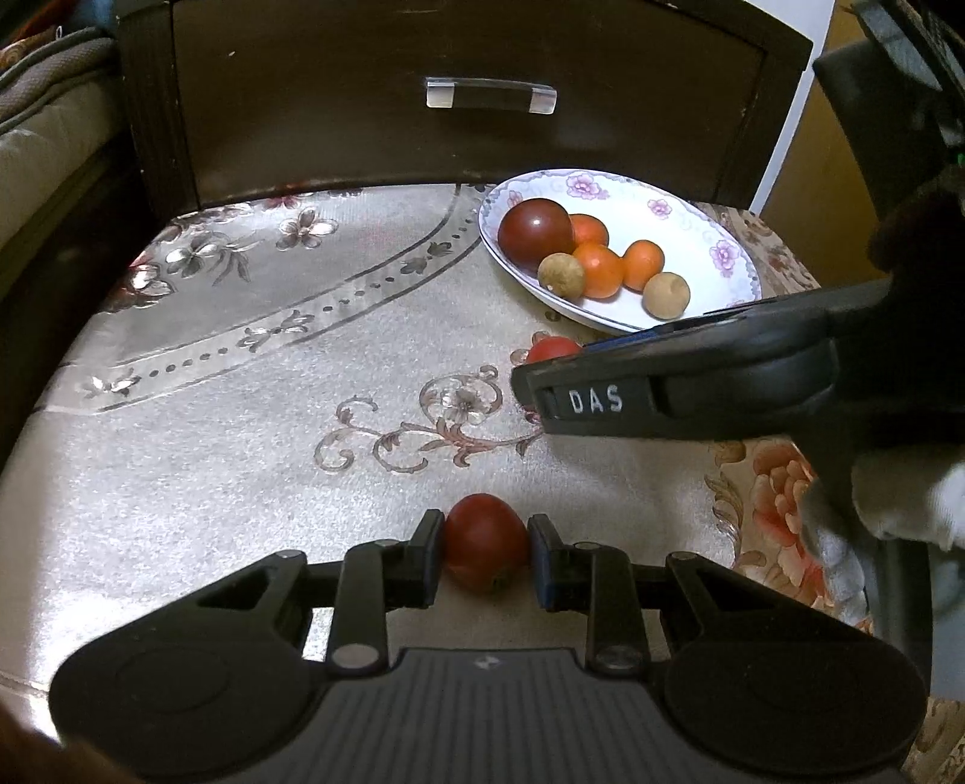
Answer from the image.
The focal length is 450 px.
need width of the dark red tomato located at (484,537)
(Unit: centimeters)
About 2.9 cm.
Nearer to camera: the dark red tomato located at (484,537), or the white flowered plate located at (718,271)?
The dark red tomato.
